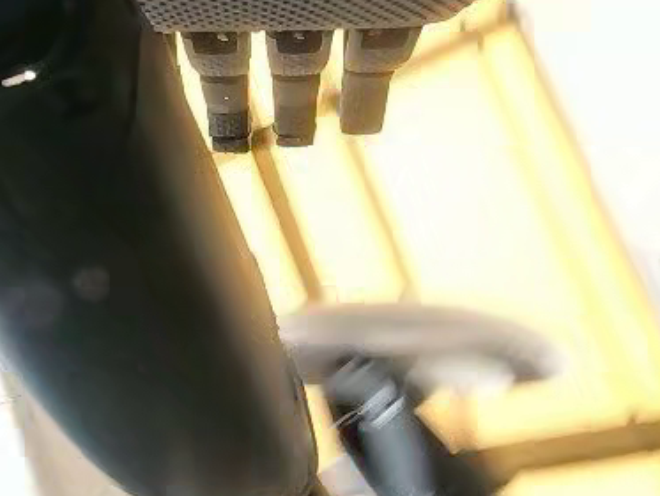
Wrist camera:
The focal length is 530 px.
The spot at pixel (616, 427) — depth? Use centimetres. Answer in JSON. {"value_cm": 82.1}
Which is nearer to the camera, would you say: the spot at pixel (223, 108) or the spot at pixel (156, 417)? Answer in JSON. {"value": "spot at pixel (156, 417)"}
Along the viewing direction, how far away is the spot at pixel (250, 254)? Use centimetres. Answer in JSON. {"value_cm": 8.0}
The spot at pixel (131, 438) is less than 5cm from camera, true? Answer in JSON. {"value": false}
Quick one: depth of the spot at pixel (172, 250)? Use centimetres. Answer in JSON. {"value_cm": 6.0}
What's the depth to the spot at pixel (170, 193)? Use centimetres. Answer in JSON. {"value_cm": 5.9}
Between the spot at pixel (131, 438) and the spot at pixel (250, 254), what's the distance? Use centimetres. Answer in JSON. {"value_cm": 3.2}
